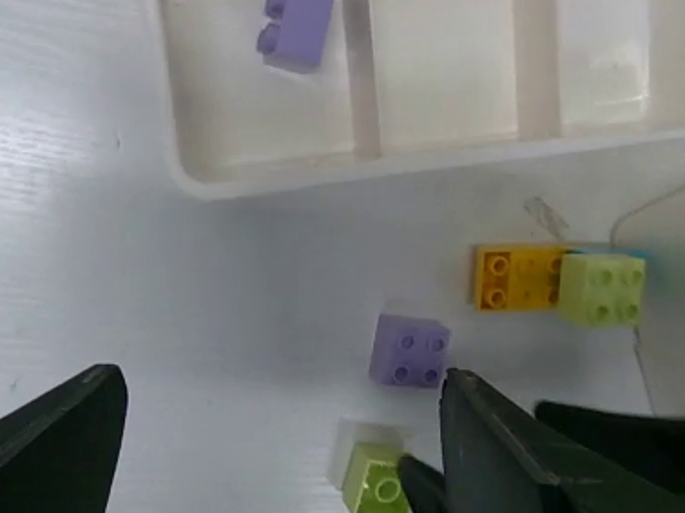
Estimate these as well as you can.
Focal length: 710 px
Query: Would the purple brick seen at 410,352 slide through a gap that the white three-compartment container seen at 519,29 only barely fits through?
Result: yes
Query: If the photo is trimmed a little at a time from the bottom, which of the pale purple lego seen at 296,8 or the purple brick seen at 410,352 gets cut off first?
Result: the purple brick
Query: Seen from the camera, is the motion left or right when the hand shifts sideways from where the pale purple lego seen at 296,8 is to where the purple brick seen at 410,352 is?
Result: right
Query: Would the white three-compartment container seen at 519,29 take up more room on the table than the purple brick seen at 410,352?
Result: yes
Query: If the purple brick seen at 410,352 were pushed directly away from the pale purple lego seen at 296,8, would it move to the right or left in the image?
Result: right
